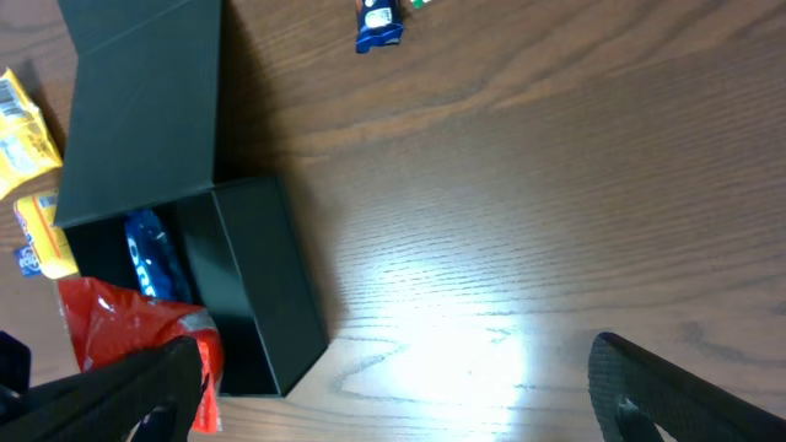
forward reach from fingertips to the lid @ (140, 152): 25.6 centimeters
L/R of the blue Oreo pack @ (156, 265) w.r.t. gripper: left
the lid @ (140, 152) offset from gripper (L/R): left by 21.3 centimeters
